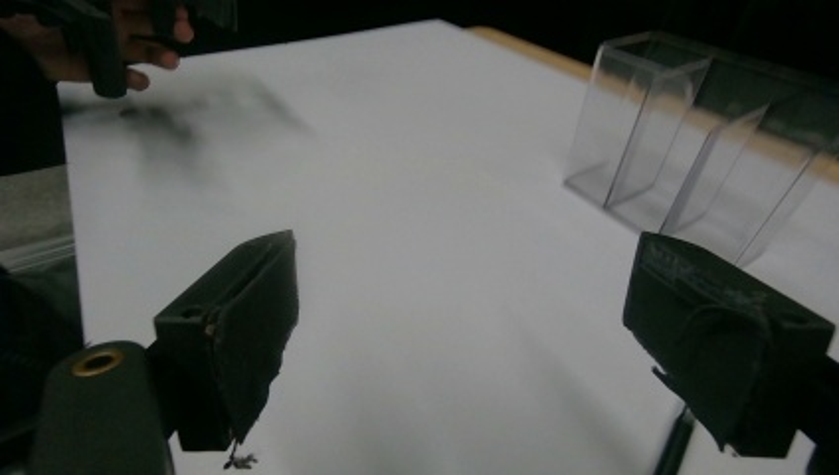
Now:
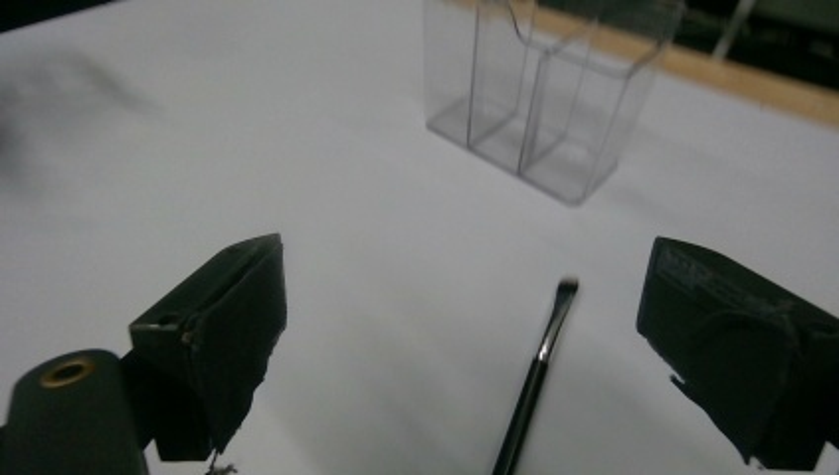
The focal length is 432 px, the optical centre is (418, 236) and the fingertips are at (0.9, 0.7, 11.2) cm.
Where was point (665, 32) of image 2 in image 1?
[833, 137]
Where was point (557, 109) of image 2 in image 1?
[701, 193]
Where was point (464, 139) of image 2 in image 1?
[602, 200]
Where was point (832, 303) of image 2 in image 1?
out of view
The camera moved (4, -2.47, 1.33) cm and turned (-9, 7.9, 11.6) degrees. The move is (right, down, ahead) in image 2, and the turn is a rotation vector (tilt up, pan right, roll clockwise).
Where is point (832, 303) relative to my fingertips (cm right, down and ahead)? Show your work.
In image 1: out of view, so can't triangulate
Estimated depth ~ 21.4 cm
Right of the camera ~ 20.7 cm
Down from the camera ~ 3.3 cm
Offset = (right, down, depth) - fingertips = (20.7, 3.3, 21.4) - (0.9, 0.7, 11.2) = (19.8, 2.6, 10.2) cm
Is that point where the fingertips would close? no
